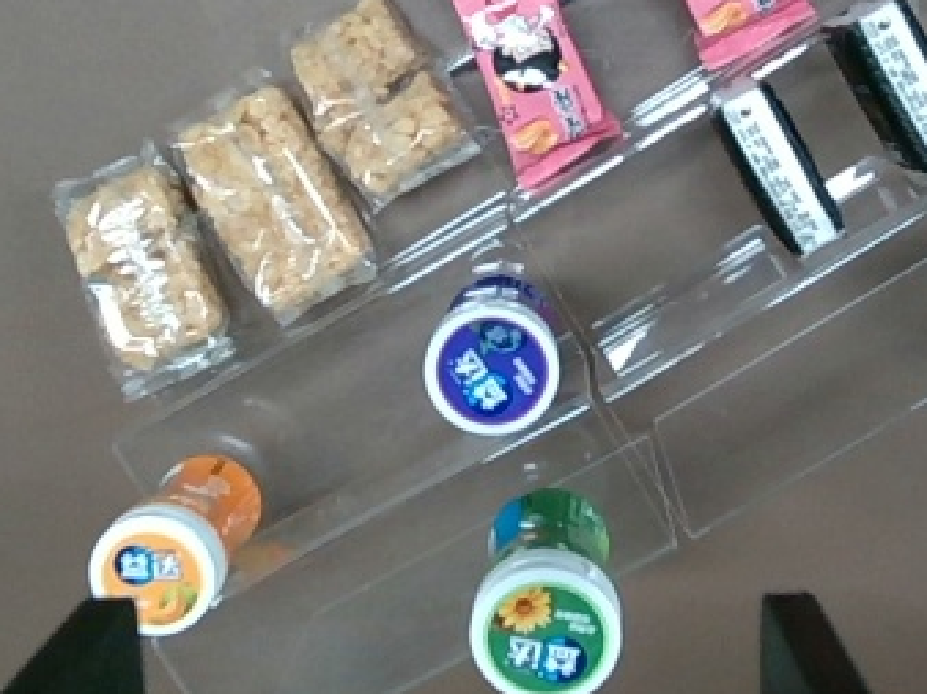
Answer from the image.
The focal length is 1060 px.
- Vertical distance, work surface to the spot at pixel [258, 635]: 0 millimetres
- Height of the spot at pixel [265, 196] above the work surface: 48 millimetres
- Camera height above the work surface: 591 millimetres
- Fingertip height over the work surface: 445 millimetres
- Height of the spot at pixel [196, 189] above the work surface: 42 millimetres
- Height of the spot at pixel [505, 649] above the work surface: 233 millimetres
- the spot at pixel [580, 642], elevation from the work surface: 234 millimetres
